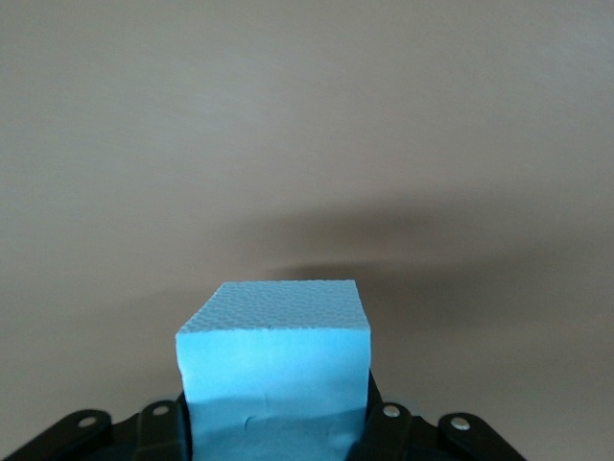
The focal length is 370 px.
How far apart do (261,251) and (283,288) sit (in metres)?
0.097

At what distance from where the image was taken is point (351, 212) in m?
0.252

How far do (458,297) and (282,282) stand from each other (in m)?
0.152

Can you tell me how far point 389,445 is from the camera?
9.4 cm

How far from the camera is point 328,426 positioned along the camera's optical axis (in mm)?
128

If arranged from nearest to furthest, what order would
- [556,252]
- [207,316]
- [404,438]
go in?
1. [404,438]
2. [207,316]
3. [556,252]

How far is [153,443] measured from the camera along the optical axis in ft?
0.308

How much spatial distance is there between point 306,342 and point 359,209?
0.145m

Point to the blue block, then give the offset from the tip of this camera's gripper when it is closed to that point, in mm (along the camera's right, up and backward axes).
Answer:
(274,370), offset (-1, 17, 42)

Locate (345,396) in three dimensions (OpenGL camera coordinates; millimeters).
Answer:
(12, -55, -125)

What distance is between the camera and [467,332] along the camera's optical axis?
268mm

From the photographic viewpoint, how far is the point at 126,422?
114 millimetres

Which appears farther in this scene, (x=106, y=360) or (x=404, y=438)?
(x=106, y=360)

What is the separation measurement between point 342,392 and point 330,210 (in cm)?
14.5

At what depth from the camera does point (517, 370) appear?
272 millimetres

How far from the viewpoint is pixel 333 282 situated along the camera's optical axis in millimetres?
166

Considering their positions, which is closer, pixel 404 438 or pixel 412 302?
pixel 404 438

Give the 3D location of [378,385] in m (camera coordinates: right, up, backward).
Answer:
(0.051, -0.112, -0.275)
